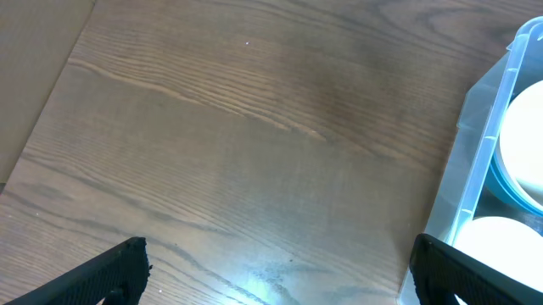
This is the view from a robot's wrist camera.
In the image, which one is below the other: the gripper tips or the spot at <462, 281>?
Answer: the spot at <462, 281>
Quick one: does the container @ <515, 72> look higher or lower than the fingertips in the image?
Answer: higher
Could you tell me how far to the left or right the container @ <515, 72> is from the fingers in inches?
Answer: right by 9.7 in
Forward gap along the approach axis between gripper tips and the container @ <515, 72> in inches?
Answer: around 8.5 in
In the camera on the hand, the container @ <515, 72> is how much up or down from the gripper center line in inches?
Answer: up by 0.9 in
